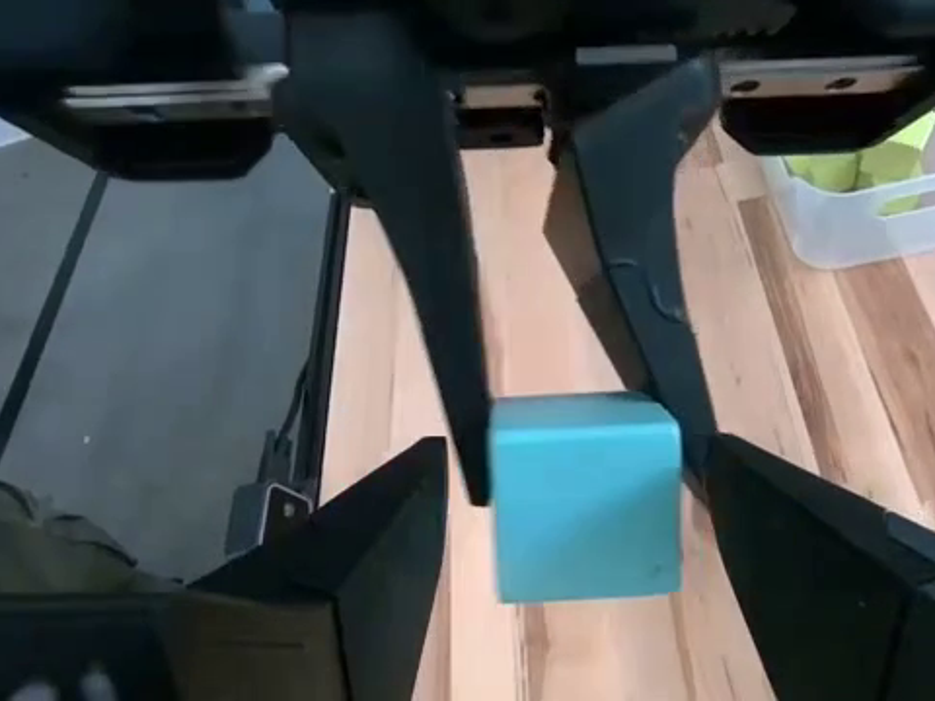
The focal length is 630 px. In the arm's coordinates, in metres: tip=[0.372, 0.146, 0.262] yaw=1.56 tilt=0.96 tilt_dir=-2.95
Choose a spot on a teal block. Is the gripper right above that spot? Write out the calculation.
Teal block: at (583, 446)
Spot straight below the gripper: (597, 479)
Offset right in the image ≈ -0.001 m
Offset up in the image ≈ 0.005 m
Image right, in the arm's axes = (cos(yaw), sin(yaw)) = (cos(1.56), sin(1.56)) = (0.011, 1.000)
Image up, in the arm's axes = (-sin(yaw), cos(yaw)) = (-1.000, 0.011)
Move = offset right · image right + offset up · image up = -0.001 · (0.011, 1.000) + 0.005 · (-1.000, 0.011) = (-0.005, -0.001) m
Goal = tip + move = (0.372, 0.146) + (-0.005, -0.001) = (0.367, 0.145) m
Distance to move = √((-0.005)² + (-0.001)²) = 0.005 m
Lined up (within 0.02 m)? 0.005 < 0.02, so yes
